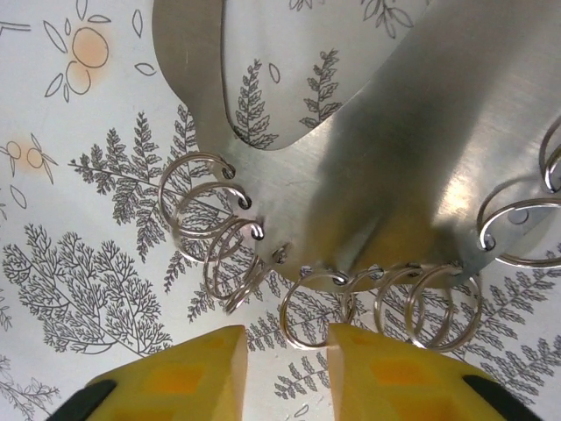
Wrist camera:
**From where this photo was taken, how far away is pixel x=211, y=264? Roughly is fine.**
4 inches.

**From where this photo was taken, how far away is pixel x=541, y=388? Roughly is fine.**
4 inches.

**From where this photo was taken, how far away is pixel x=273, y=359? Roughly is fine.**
4 inches.

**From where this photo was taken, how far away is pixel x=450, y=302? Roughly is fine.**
4 inches.

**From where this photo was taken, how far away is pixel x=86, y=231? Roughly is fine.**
5 inches.

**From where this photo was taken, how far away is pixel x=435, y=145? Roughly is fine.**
3 inches.

